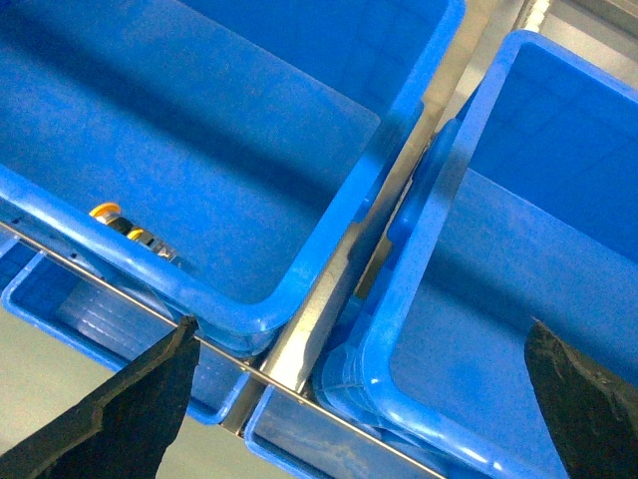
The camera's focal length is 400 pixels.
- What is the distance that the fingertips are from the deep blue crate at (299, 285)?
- About 0.100 metres
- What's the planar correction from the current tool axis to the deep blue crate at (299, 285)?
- Left: 0.023 metres and down: 0.045 metres
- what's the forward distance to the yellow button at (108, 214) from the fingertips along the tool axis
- About 0.233 metres
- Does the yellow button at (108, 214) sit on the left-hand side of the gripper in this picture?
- Yes
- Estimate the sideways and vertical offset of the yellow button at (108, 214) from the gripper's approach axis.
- Left: 0.201 metres and down: 0.075 metres
